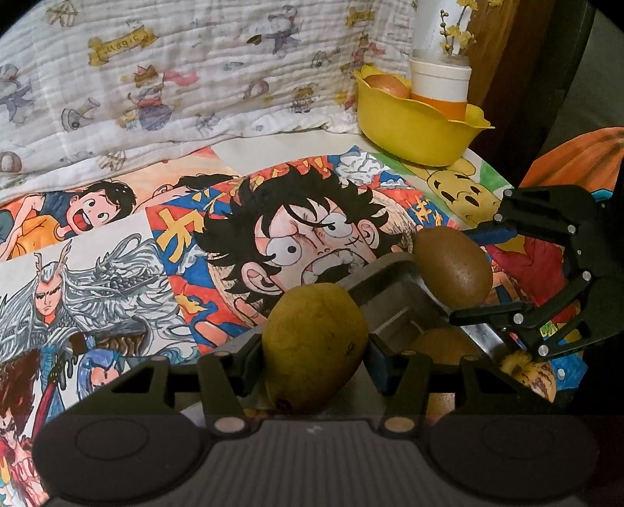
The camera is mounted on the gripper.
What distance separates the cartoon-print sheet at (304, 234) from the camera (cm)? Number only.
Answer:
24.9
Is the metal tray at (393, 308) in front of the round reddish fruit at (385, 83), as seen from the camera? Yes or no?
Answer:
yes
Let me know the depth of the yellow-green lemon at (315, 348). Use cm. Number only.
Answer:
13.0
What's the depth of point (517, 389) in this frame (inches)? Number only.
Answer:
2.7
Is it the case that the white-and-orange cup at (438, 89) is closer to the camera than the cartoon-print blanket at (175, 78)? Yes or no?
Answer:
no
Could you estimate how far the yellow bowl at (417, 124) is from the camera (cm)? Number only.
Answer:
30.6
